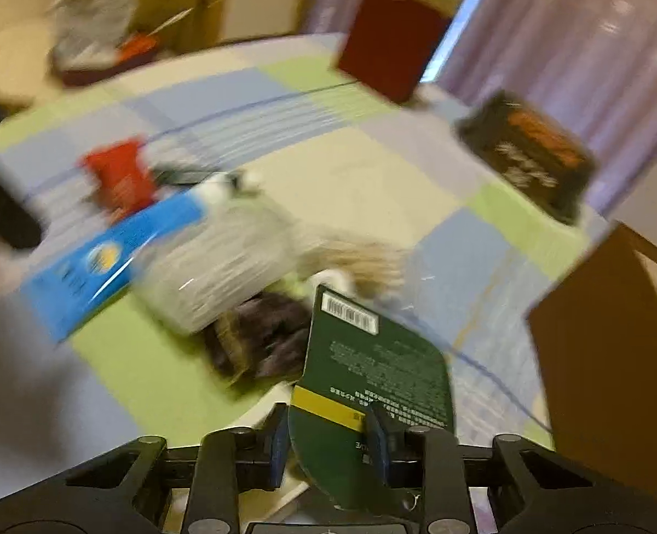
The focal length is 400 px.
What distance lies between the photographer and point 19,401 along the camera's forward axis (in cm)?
14.5

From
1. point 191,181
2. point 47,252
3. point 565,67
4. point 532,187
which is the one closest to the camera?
point 47,252

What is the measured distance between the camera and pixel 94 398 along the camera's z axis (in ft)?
0.535

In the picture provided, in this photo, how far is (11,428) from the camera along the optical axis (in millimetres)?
135

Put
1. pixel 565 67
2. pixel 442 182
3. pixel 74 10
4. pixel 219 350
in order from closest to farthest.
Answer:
pixel 219 350
pixel 442 182
pixel 74 10
pixel 565 67

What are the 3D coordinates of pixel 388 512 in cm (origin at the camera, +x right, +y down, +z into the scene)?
(2.1, 8.6, 12.4)

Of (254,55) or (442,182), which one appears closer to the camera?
(442,182)

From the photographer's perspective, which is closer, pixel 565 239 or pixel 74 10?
pixel 565 239

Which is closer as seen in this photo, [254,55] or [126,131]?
[126,131]

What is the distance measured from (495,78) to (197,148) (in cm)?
134.9

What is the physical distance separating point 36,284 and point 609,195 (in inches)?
61.53

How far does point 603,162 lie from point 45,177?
1523 mm

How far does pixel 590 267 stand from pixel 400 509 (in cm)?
22.6

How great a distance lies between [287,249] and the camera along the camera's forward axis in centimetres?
23.1

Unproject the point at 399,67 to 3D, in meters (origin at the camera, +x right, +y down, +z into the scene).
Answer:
(0.088, -0.254, 0.470)

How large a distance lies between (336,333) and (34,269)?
0.588 feet

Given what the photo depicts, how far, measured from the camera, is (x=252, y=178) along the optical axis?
29.5cm

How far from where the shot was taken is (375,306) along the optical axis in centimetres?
26.5

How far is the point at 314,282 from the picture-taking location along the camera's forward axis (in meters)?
0.232

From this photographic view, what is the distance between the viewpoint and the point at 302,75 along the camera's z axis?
49.4 centimetres

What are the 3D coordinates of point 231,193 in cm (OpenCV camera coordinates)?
(-7.0, -5.4, 28.8)

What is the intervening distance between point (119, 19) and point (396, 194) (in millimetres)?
1007

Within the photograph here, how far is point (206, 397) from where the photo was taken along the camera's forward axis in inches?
7.30
